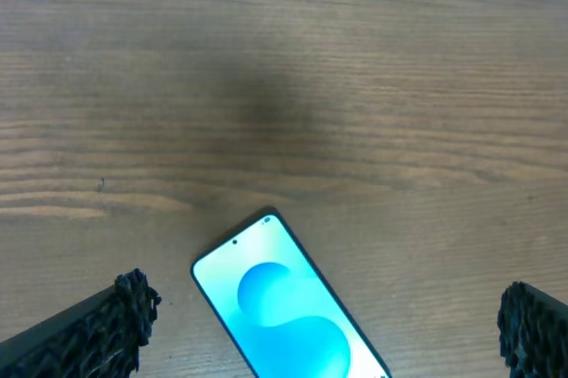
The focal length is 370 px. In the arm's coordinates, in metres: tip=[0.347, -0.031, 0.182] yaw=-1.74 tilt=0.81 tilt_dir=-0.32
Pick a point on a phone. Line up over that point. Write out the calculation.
Phone: pixel (287, 316)
Spot straight below the gripper: (284, 303)
Error right in the image ≈ 0.003 m
Error up in the image ≈ -0.009 m
Image right, in the arm's axes = (cos(yaw), sin(yaw)) = (cos(-1.74), sin(-1.74)) = (-0.168, -0.986)
Image up, in the arm's axes = (-sin(yaw), cos(yaw)) = (0.986, -0.168)
Move = error right × image right + error up × image up = 0.003 × (-0.168, -0.986) + (-0.009) × (0.986, -0.168) = (-0.009, -0.001) m
Goal = tip + move = (0.347, -0.031) + (-0.009, -0.001) = (0.338, -0.032) m
Length of the move = √((-0.009)² + (-0.001)²) = 0.009 m
Lined up to begin with (within 0.02 m)? 0.009 < 0.02, so yes
